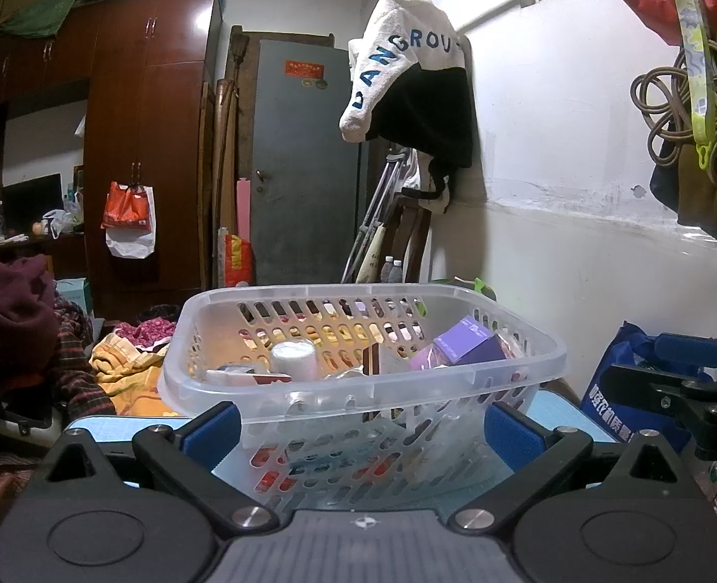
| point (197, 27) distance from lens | 1758 mm. |
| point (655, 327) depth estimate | 598 mm. |
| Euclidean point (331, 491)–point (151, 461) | 186 mm. |
